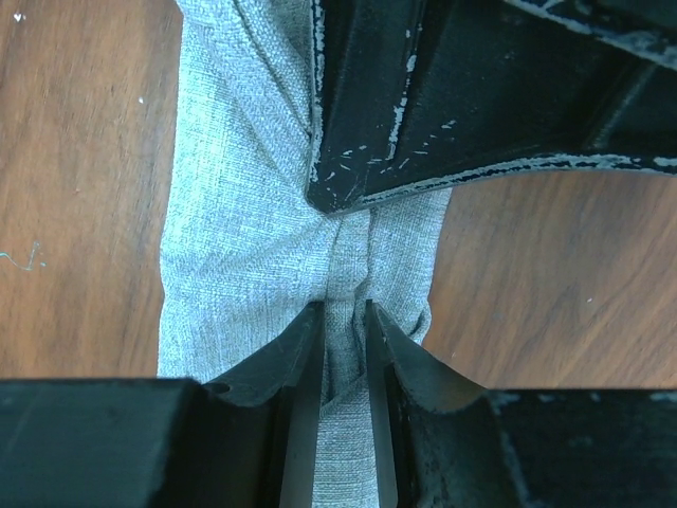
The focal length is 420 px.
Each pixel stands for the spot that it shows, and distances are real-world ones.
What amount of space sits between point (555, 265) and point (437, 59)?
0.332 feet

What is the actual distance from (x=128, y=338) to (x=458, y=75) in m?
0.152

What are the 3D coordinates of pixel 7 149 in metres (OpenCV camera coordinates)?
(-0.122, -0.040, 0.149)

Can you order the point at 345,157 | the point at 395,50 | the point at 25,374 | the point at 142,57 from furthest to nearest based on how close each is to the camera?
the point at 25,374 > the point at 142,57 > the point at 345,157 > the point at 395,50

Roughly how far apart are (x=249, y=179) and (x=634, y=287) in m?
0.147

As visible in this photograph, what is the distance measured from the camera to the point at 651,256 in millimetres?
153

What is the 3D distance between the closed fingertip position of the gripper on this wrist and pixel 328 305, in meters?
0.007

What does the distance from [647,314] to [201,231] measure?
16.8 cm

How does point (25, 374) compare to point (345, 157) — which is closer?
point (345, 157)

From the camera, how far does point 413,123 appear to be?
3.87 inches

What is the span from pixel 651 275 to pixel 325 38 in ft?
0.480

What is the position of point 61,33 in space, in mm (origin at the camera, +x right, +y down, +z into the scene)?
(-97, -77, 139)

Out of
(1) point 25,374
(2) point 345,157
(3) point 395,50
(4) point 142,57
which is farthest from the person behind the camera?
(1) point 25,374

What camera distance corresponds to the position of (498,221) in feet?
0.497

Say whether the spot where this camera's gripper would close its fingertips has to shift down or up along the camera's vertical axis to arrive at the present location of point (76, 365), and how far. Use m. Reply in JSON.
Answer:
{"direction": "down", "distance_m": 0.025}

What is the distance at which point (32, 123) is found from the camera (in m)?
0.146

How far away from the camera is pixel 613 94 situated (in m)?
0.070

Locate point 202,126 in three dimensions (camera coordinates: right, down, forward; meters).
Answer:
(-0.045, -0.041, 0.128)

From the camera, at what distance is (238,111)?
12.9 cm

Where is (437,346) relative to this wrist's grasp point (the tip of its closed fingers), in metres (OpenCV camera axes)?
(0.037, 0.016, 0.014)

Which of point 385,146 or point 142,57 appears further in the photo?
point 142,57

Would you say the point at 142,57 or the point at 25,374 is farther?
the point at 25,374

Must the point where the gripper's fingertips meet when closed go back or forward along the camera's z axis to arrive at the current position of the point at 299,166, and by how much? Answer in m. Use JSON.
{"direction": "back", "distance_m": 0.019}

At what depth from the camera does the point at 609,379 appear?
165 millimetres

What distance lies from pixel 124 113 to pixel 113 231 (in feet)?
0.140

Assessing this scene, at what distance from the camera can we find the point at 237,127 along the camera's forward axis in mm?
130

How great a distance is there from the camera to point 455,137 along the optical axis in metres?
0.095
